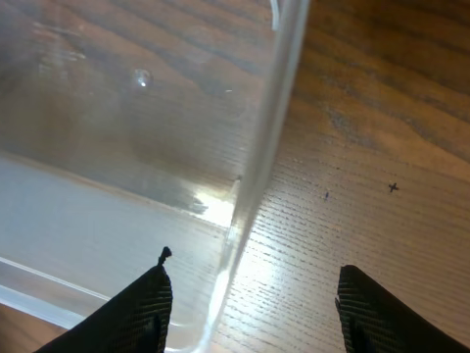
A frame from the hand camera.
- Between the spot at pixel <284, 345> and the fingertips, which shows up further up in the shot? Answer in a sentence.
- The fingertips are further up in the shot.
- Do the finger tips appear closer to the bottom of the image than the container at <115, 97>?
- Yes.
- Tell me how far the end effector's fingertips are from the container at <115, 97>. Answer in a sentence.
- From the end effector fingertips to the container at <115, 97> it is 167 mm.
